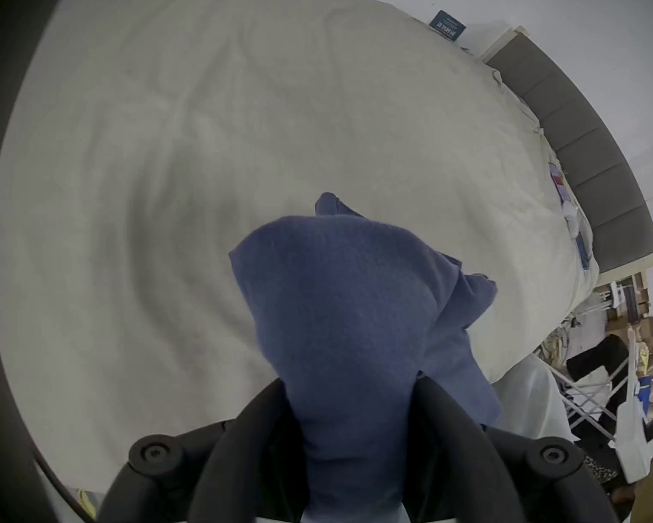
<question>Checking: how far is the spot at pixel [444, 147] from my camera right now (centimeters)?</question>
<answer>Roughly 30.3 cm.</answer>
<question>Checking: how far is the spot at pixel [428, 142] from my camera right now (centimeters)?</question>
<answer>Roughly 28.9 cm.</answer>
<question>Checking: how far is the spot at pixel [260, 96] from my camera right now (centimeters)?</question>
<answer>Roughly 20.9 cm.</answer>
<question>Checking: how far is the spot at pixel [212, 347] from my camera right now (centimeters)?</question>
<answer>Roughly 14.6 cm.</answer>
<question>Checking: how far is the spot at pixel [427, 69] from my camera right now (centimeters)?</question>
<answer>Roughly 39.0 cm.</answer>
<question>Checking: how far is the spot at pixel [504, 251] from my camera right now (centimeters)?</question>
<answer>Roughly 29.4 cm.</answer>
